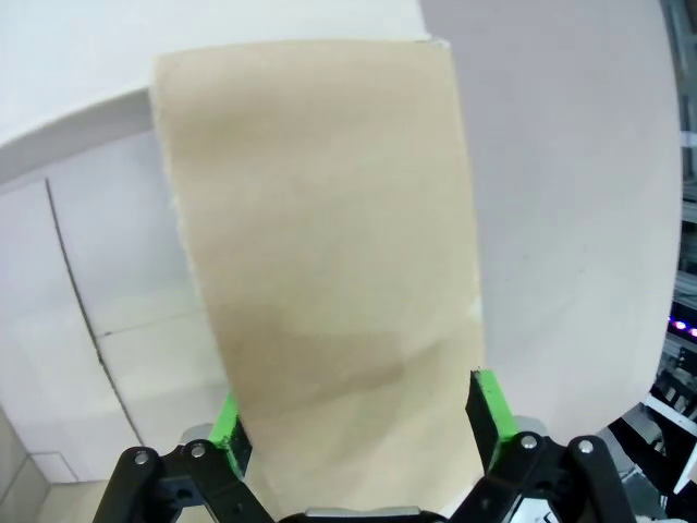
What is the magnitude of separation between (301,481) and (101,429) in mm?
216

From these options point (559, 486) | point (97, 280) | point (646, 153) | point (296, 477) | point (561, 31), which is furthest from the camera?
point (646, 153)

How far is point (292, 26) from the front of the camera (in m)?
0.133

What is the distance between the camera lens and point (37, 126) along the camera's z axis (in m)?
0.112

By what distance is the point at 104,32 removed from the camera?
0.361ft

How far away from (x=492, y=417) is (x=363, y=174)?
0.088 m

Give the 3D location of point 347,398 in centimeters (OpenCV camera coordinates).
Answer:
(0.0, 4.5, 13.5)

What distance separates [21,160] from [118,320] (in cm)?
12.6

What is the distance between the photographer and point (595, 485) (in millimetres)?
70

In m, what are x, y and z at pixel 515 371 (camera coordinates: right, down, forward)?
(0.158, 0.096, 0.344)

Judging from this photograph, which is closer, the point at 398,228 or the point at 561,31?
the point at 398,228

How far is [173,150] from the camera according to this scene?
94 mm

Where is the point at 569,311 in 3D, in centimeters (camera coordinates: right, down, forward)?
(21.6, 4.1, 34.5)

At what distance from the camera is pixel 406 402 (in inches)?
6.28

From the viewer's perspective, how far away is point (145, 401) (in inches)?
10.00

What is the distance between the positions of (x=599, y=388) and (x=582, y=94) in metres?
0.336

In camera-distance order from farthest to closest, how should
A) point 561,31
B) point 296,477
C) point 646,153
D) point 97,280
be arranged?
point 646,153 > point 561,31 > point 97,280 > point 296,477

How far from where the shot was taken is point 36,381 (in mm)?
226

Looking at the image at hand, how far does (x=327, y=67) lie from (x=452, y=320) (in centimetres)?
11.5

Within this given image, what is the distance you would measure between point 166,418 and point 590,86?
0.459 meters

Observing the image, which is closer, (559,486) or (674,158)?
(559,486)

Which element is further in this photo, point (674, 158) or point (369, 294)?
point (674, 158)

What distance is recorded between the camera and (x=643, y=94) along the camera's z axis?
12.24 inches
